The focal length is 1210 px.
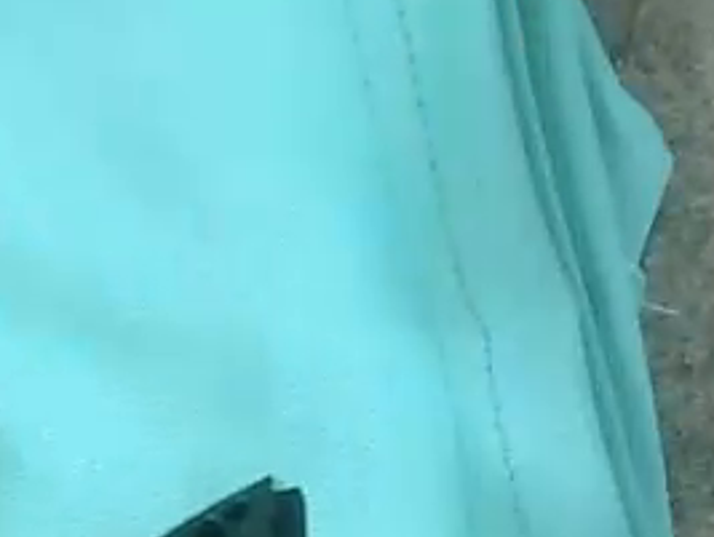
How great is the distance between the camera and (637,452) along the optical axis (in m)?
0.170

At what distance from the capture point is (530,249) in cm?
15.7

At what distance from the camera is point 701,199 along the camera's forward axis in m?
0.166

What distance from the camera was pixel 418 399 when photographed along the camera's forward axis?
0.167m

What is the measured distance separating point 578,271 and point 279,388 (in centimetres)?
4.5

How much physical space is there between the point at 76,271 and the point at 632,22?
0.268 ft

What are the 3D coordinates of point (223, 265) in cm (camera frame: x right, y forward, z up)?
(-1.8, 16.8, 0.0)

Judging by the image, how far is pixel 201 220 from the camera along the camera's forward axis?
167 mm

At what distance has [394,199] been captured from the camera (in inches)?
6.36

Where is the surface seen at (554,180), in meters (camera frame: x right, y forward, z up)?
(0.026, 0.158, 0.011)

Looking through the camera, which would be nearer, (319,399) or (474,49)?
(474,49)

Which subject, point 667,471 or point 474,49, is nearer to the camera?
point 474,49

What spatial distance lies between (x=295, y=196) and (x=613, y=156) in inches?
1.68

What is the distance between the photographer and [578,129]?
6.21 inches

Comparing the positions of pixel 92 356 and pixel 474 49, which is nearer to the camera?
pixel 474 49

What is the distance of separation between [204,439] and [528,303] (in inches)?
2.02

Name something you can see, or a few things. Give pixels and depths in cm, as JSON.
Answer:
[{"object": "folded teal fabric shirt", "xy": [20, 212], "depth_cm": 16.7}]

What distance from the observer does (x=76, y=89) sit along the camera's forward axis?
163mm
